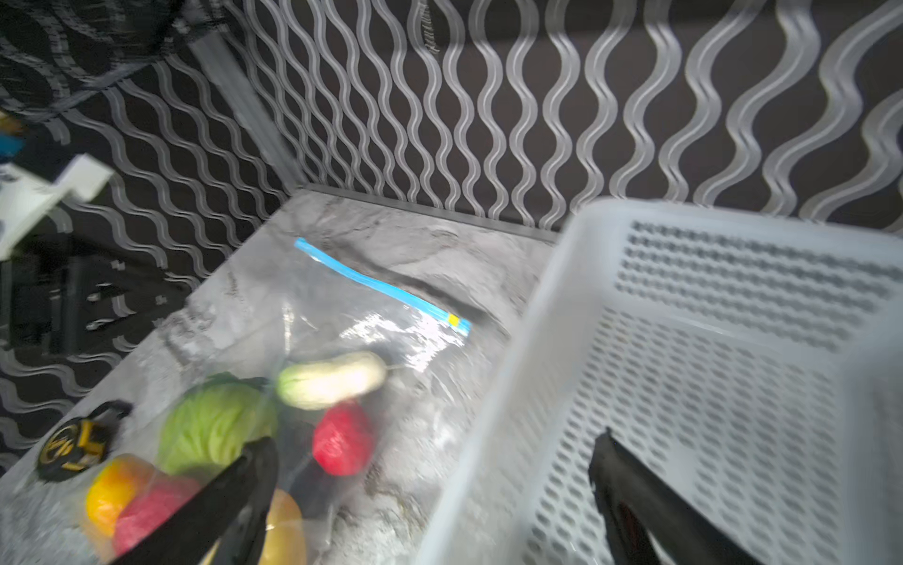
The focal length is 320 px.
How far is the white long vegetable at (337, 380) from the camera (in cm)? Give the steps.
Physical size ≈ 12.0 cm
Endpoints: (277, 393), (386, 370)
Apparent size = √((386 - 277)² + (393 - 370)²) = 111 px
Distance from the camera = focal length × physical size / apparent size = 320 × 12.0 / 111 = 34.6 cm
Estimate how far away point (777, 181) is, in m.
0.29
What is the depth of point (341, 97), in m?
0.51
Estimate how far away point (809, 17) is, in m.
0.22
